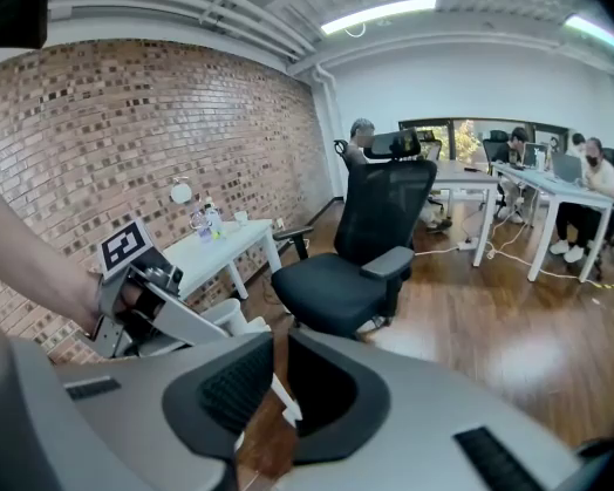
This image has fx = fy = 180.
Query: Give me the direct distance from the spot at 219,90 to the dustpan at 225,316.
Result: About 1899mm.
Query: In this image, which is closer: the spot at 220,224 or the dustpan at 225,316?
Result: The dustpan at 225,316.
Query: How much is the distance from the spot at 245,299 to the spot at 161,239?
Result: About 885mm.
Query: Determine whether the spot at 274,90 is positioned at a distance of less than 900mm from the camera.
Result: No.
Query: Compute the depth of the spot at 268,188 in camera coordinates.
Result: About 1846mm.
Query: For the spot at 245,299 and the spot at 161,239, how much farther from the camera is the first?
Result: About 584mm.
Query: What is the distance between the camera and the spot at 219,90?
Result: About 1146mm.
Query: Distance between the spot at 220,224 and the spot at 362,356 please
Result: About 810mm.
